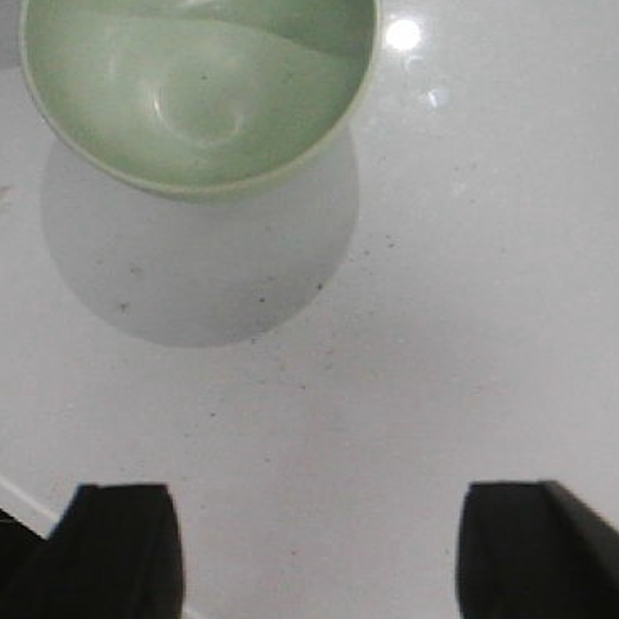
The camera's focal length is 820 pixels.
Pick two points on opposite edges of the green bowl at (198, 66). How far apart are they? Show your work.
True size: about 12.4 cm
Edges: (24, 69), (368, 69)
Apparent size = 368 - 24 = 344 px
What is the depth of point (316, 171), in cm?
35.8
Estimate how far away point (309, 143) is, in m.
0.32
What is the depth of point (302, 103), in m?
0.34
